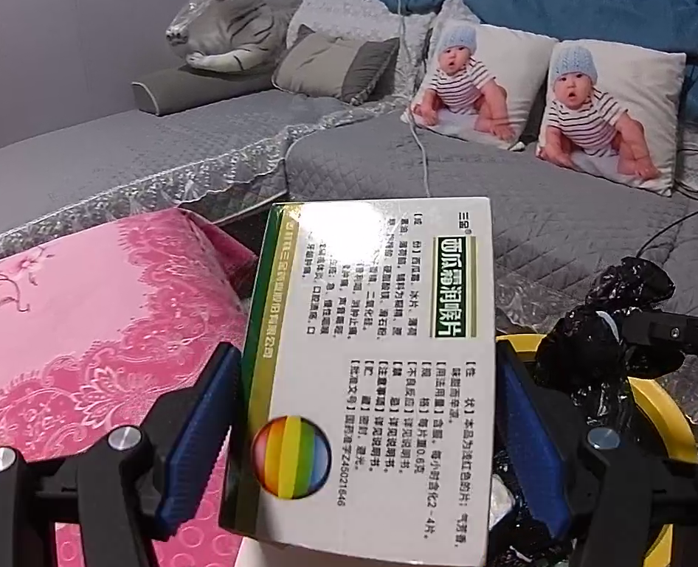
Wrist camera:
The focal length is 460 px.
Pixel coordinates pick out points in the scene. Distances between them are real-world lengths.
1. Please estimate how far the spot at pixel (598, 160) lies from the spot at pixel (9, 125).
Approx. 2.10 m.
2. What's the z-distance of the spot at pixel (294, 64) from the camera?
Approx. 1.73 m.
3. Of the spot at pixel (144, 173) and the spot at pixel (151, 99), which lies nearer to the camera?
The spot at pixel (144, 173).
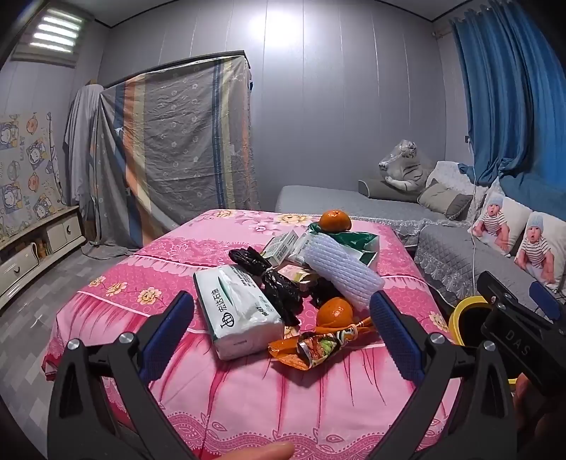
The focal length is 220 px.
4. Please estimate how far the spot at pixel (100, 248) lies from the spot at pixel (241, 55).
Approx. 2.21 m.
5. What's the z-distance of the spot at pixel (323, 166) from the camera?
Approx. 2.07 m.
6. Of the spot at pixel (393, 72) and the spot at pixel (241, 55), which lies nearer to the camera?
The spot at pixel (241, 55).
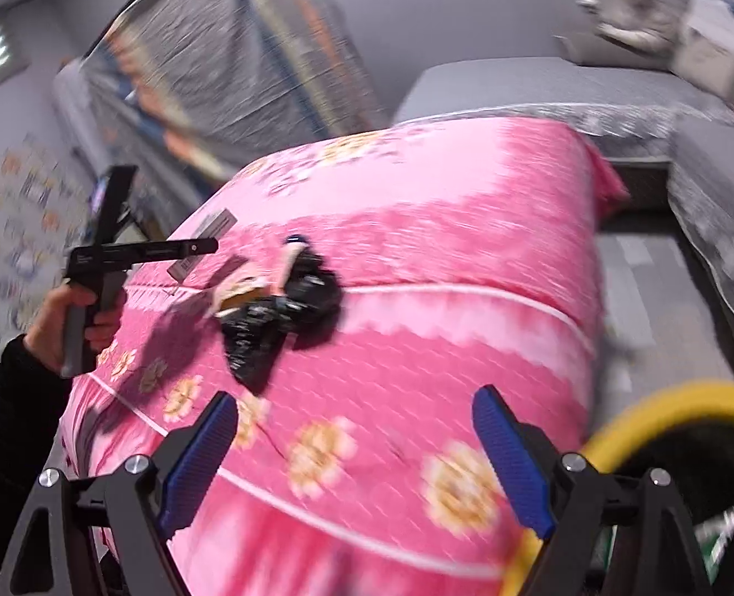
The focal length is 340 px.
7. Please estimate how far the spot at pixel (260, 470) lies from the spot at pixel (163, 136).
Approx. 2.09 m.
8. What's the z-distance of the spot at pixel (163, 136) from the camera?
Approx. 1.59 m.
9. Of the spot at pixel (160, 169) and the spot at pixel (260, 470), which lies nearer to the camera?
The spot at pixel (260, 470).
